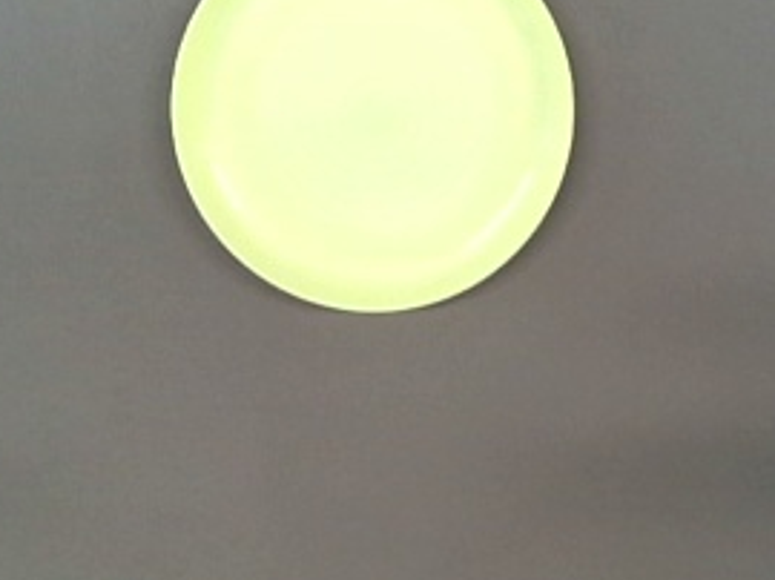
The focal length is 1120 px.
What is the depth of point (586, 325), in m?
0.555
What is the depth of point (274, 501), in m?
0.574
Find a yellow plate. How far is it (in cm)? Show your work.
Location: (371, 110)
Endpoints: (170, 109), (575, 109)
Apparent size = 575 - 170 = 405 px
Real size ≈ 18.8 cm
Distance = focal length · real size / apparent size = 1120 · 18.8 / 405 = 52.0 cm
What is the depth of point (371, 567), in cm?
58.3
